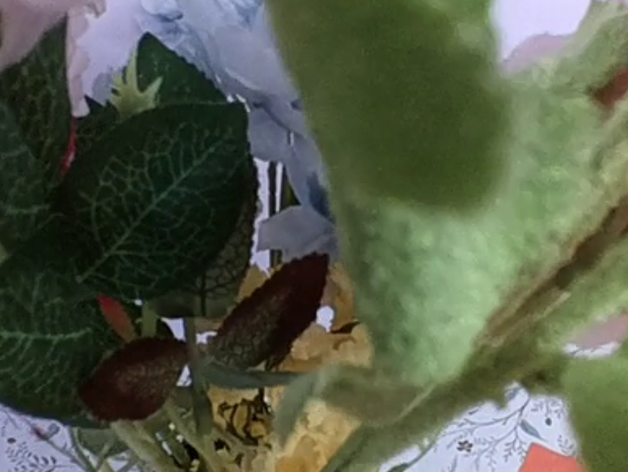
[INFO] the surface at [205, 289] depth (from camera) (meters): 0.096
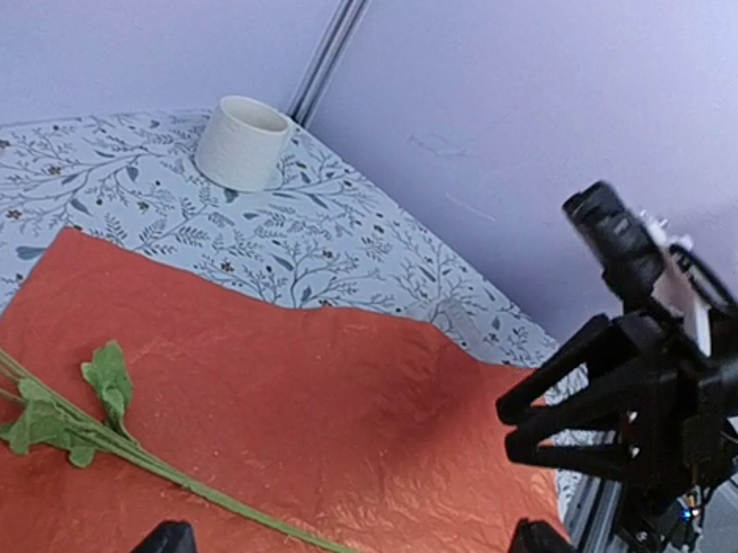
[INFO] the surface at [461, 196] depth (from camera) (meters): 0.820
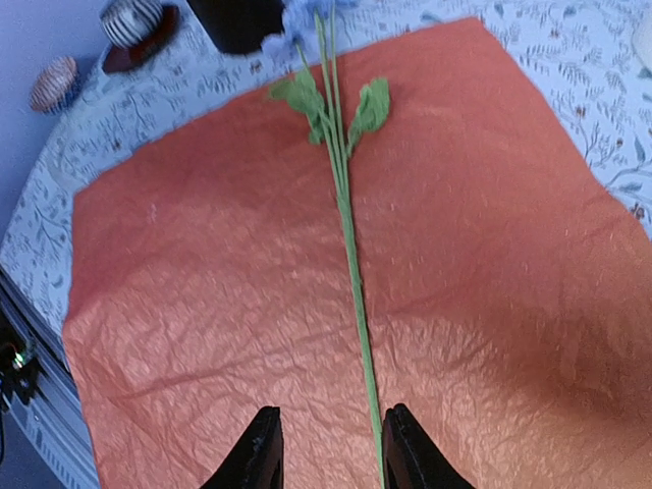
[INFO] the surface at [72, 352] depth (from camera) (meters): 0.293
